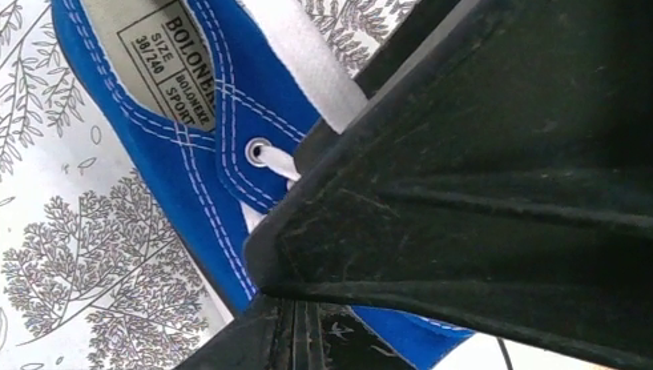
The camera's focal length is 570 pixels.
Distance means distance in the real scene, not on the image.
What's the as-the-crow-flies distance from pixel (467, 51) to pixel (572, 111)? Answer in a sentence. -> Pixel (467, 51) and pixel (572, 111) are 1.8 centimetres apart.
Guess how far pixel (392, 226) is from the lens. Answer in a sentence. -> From the lens, pixel (392, 226) is about 9.6 centimetres away.
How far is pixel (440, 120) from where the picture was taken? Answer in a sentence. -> The estimated depth of pixel (440, 120) from the camera is 8.7 centimetres.
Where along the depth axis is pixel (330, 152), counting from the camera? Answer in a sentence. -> The camera depth at pixel (330, 152) is 9.7 centimetres.
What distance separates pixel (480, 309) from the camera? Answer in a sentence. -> Along the camera's viewing axis, pixel (480, 309) is 9.5 centimetres out.
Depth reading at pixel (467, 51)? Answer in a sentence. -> The distance between the lens and pixel (467, 51) is 7.8 centimetres.
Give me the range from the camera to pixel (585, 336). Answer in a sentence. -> From the viewpoint of this photo, pixel (585, 336) is 8.8 centimetres away.
